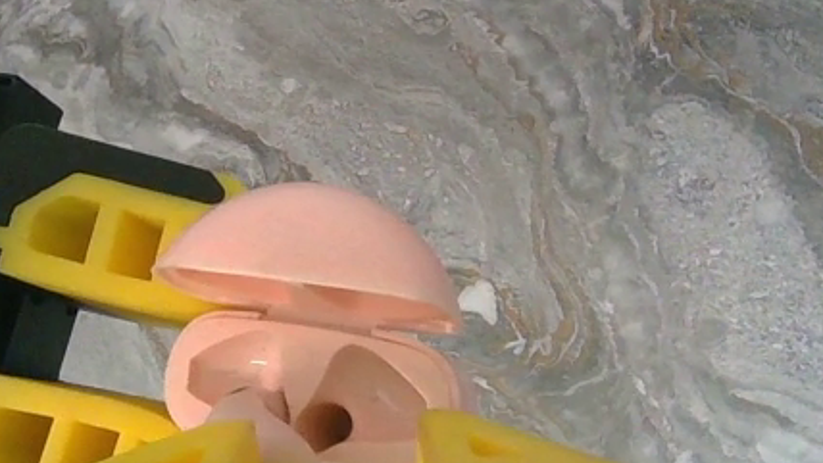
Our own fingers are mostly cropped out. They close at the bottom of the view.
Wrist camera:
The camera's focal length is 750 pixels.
Gripper-to-case @ (308, 266) alignment offset, please. Tell me briefly.
Adjust 0.2 in to the left and 0.4 in up.
How far must you still advance to be level with the case @ (308, 266)? Tell me briefly.
The case @ (308, 266): 0.9 in.
Check the distance from my fingertips to the earbud @ (268, 442). Tell me briefly.
Close to 0.4 in.
